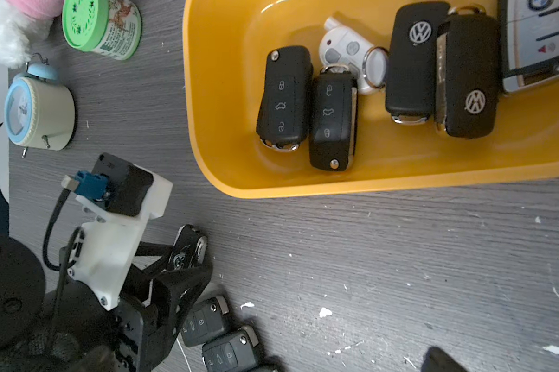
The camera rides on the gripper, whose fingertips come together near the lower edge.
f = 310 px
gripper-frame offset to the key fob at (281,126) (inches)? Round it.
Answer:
0 to the right / 1 up / 6 forward
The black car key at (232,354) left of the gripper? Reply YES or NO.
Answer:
YES.
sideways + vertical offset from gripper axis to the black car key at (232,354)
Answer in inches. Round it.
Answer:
2 to the left / 7 down
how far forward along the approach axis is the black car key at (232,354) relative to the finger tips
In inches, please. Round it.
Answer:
5
